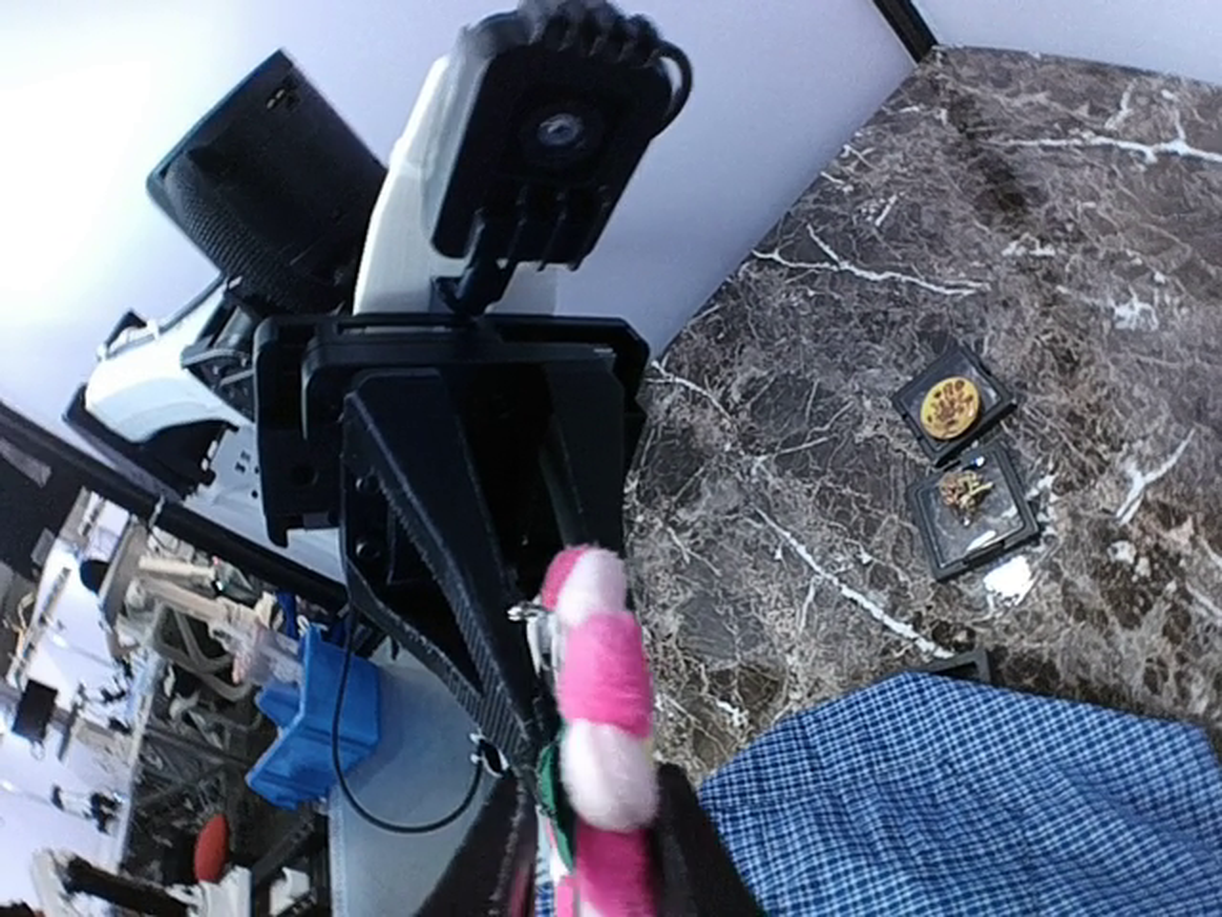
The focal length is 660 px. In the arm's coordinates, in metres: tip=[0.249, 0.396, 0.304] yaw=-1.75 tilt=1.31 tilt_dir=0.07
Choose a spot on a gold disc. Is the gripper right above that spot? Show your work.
Gold disc: at (951, 402)
Where the gripper would land: (945, 853)
Offset right in the image ≈ 0.071 m
Offset up in the image ≈ 0.265 m
Image right, in the arm's axes = (cos(yaw), sin(yaw)) = (cos(-1.75), sin(-1.75)) = (-0.178, -0.984)
Image up, in the arm's axes = (-sin(yaw), cos(yaw)) = (0.984, -0.178)
Move = offset right × image right + offset up × image up = 0.071 × (-0.178, -0.984) + 0.265 × (0.984, -0.178) = (0.248, -0.117) m
Goal = tip + move = (0.249, 0.396) + (0.248, -0.117) = (0.497, 0.279) m
Length of the move = √(0.248² + (-0.117)²) = 0.274 m
Lined up (within 0.02 m)? 0.274 ≥ 0.02, so no
